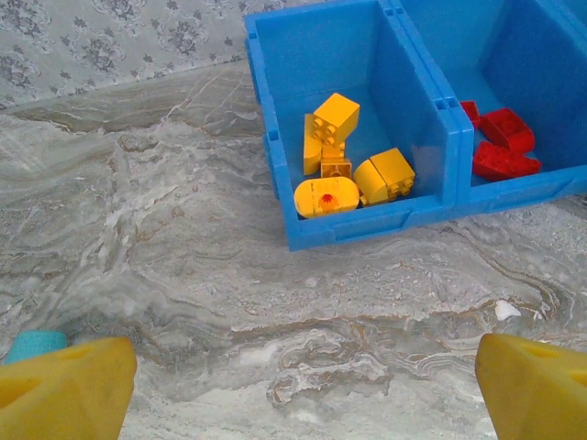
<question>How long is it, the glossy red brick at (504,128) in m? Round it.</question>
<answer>0.06 m.</answer>
